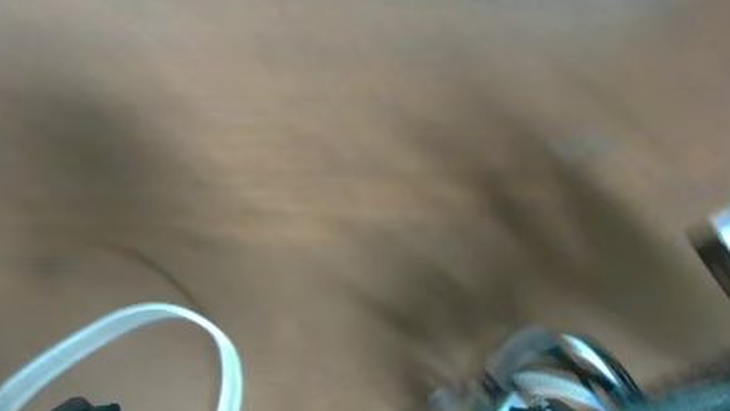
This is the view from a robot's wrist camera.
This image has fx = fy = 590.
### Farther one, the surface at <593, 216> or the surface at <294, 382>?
The surface at <593, 216>, I'd say.

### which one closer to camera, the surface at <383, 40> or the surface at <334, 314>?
Closer: the surface at <334, 314>

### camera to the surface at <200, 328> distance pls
Somewhere near 31.0 cm.

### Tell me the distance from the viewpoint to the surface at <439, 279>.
39.5 cm or so.

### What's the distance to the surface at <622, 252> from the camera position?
That's 48.7 cm.

